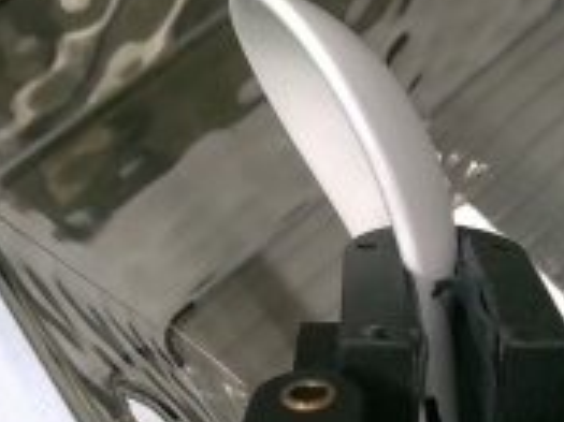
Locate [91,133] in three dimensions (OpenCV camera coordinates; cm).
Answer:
(-3.4, -1.4, 13.3)

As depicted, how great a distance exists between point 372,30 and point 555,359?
4.34 inches

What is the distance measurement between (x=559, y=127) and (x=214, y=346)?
0.364 feet

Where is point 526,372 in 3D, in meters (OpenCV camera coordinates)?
(0.026, 0.017, 0.071)

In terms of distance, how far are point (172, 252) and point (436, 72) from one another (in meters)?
0.087

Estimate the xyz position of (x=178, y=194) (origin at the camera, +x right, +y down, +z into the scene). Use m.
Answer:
(-0.022, -0.003, 0.160)

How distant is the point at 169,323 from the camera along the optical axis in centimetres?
19.2

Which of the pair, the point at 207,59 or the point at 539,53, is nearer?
the point at 207,59

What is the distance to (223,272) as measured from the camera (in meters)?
0.193

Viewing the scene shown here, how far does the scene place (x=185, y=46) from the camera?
135 millimetres

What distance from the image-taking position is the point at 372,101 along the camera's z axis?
10.2 cm

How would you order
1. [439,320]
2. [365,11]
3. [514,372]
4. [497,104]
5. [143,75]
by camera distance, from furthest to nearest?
[497,104], [365,11], [143,75], [439,320], [514,372]

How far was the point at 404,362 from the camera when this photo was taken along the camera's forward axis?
7.4 centimetres

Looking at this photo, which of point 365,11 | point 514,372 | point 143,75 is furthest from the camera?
point 365,11

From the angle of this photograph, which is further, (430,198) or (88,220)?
(88,220)

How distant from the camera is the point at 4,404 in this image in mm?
197

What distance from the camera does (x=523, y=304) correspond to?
7.9 cm

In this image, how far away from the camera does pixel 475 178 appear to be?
18.7 cm

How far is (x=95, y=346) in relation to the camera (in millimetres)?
135

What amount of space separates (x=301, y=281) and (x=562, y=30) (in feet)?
0.351

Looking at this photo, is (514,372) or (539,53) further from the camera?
(539,53)
